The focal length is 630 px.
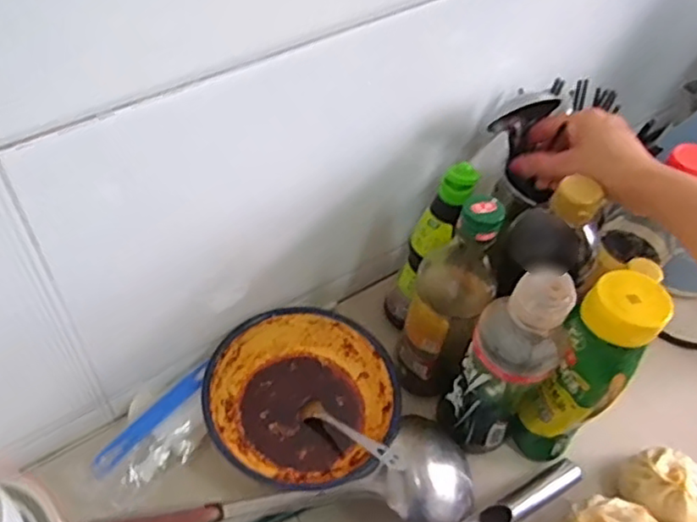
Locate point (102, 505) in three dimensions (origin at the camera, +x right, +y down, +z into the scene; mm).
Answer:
(-215, 214, 530)

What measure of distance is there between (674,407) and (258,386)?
1.414 ft

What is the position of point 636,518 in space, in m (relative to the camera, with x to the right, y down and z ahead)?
(0.233, 0.210, 0.538)

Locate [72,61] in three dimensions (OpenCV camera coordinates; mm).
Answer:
(-581, -421, 1270)

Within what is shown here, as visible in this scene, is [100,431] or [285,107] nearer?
[100,431]

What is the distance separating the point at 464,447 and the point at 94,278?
41.8cm

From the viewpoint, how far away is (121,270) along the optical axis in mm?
665

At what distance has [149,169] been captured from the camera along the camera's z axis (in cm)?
65.7

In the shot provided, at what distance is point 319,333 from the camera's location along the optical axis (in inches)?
25.00

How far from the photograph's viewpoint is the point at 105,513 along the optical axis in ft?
1.737

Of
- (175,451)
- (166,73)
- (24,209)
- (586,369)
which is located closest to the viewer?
(586,369)

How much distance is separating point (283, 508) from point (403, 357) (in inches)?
7.37

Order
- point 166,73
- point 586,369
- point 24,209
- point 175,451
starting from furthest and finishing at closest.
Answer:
point 166,73 > point 24,209 > point 175,451 > point 586,369

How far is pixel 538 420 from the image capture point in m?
0.591

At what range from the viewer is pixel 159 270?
680 millimetres

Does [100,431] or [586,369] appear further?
[100,431]

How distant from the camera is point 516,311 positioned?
0.468 metres

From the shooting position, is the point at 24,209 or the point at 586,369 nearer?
the point at 586,369

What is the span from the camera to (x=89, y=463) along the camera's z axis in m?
0.551

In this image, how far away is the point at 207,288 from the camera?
0.690 m

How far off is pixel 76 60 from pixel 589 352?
1.210 m

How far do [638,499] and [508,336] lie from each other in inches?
8.16

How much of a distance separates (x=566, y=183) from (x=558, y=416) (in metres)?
0.200
